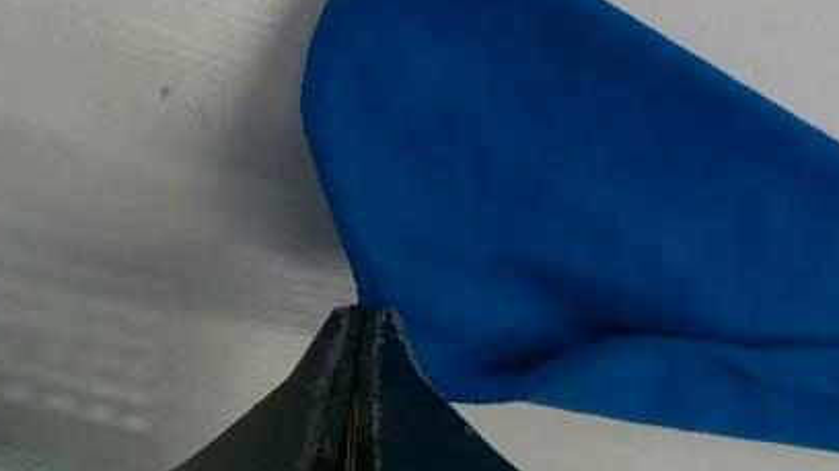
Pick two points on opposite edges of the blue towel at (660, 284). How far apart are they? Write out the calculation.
Real span ≈ 13.1 cm
Endpoints: (587, 409), (768, 101)
Span in the image = √((768 − 587)² + (409 − 101)²) = 357 px
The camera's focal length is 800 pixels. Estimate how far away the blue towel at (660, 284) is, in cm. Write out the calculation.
Depth = focal length × real span / span in the image = 800 × 13.1 / 357 = 29.4 cm
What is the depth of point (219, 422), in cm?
23.1
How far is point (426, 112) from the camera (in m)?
0.243
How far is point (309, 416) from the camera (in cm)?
9.3
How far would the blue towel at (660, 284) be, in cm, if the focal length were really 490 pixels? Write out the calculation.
Depth = focal length × real span / span in the image = 490 × 13.1 / 357 = 18.0 cm
